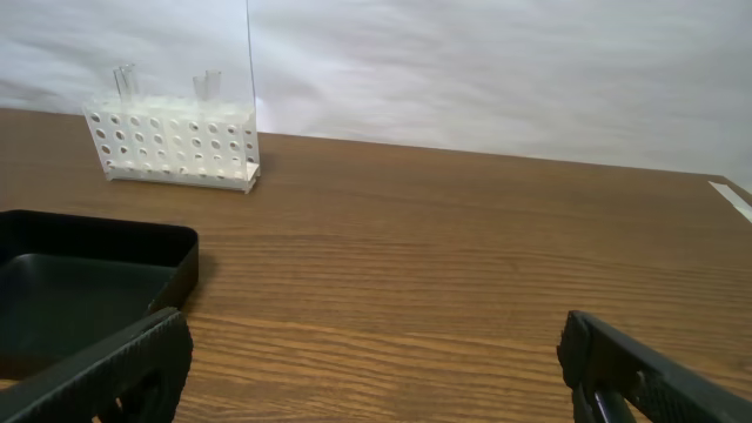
Tell the distance of the fingers tips to the tray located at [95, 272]. In meters, please. Reply in plain English.
0.340 metres.
